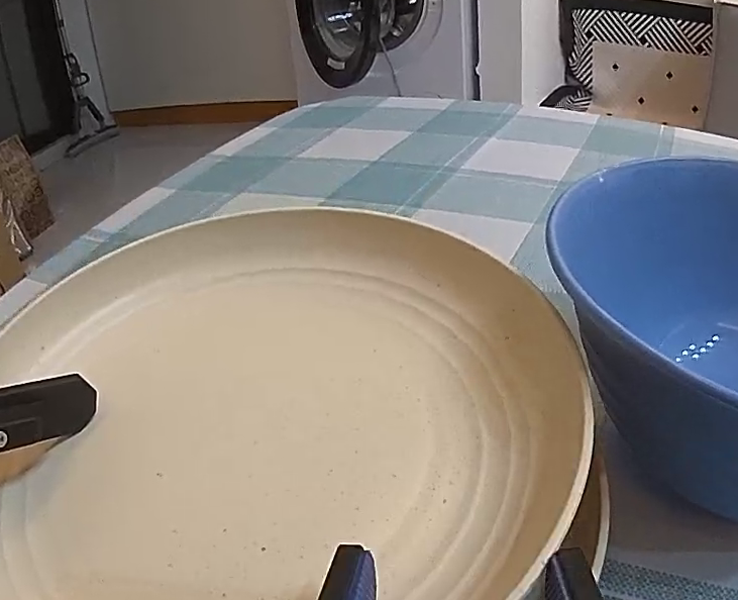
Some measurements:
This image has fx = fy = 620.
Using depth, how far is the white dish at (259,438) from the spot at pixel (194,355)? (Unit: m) about 0.046 metres
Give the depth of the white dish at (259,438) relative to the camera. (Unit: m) about 0.179 metres
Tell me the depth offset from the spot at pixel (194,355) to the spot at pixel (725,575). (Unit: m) about -0.047 metres
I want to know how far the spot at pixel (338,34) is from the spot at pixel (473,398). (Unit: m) about 1.786 metres
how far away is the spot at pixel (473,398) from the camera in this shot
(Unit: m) about 0.181 metres
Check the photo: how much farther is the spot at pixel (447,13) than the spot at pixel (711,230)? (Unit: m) about 1.382 metres
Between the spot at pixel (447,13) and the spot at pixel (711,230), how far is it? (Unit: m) about 1.590 metres
